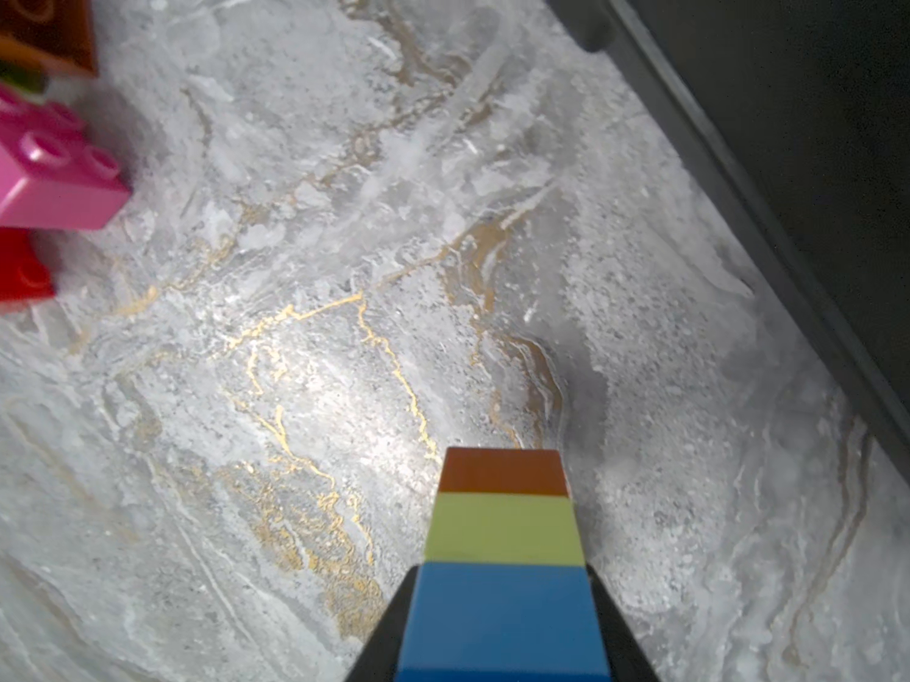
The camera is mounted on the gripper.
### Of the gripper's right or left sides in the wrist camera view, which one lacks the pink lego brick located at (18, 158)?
right

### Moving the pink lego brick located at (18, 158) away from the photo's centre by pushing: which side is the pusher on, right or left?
right

